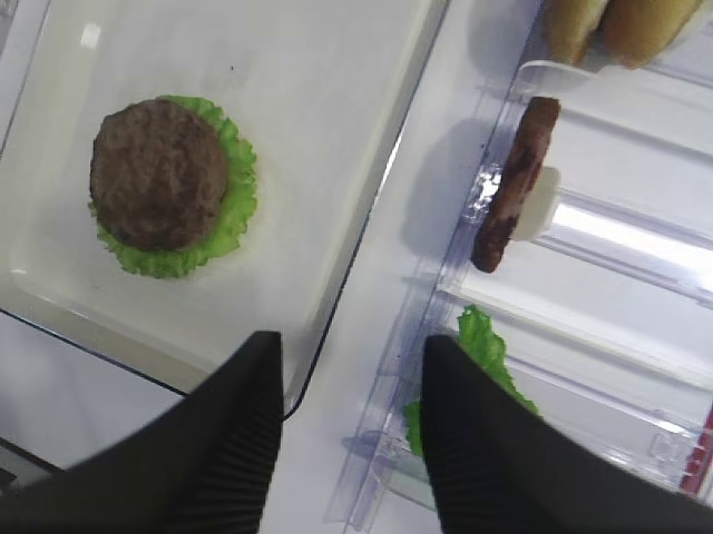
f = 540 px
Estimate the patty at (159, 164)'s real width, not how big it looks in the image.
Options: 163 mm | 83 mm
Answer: 83 mm
